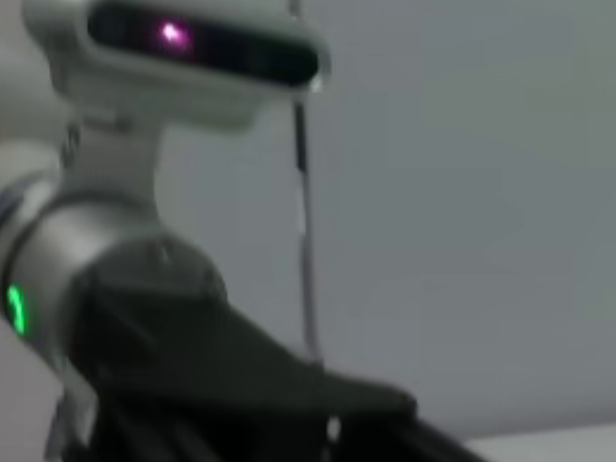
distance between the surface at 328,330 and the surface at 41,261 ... 406 mm
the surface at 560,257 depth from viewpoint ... 874 mm
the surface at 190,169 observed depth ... 852 mm
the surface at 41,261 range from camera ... 483 mm
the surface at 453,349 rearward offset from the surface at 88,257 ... 407 mm
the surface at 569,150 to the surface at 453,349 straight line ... 141 mm
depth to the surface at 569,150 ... 862 mm
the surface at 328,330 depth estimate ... 874 mm
